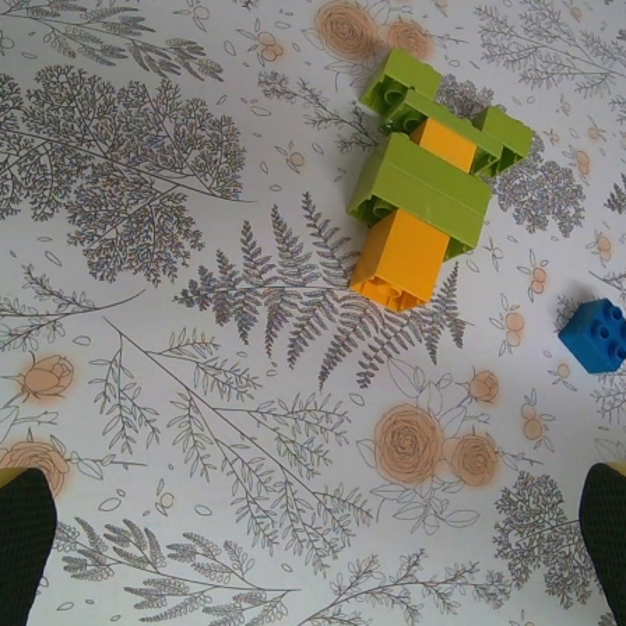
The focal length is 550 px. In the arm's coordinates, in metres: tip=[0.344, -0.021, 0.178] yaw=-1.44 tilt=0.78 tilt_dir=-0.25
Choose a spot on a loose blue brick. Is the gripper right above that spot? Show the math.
Loose blue brick: at (597, 334)
Spot straight below the gripper: (186, 457)
Error right in the image ≈ 0.225 m
Error up in the image ≈ 0.063 m
Image right, in the arm's axes = (cos(yaw), sin(yaw)) = (cos(-1.44), sin(-1.44)) = (0.130, -0.991)
Image up, in the arm's axes = (-sin(yaw), cos(yaw)) = (0.991, 0.130)
Move = error right × image right + error up × image up = 0.225 × (0.130, -0.991) + 0.063 × (0.991, 0.130) = (0.092, -0.215) m
Goal = tip + move = (0.344, -0.021) + (0.092, -0.215) = (0.436, -0.236) m
Distance to move = √(0.092² + (-0.215)²) = 0.234 m
Lined up (within 0.02 m)? 0.234 ≥ 0.02, so no
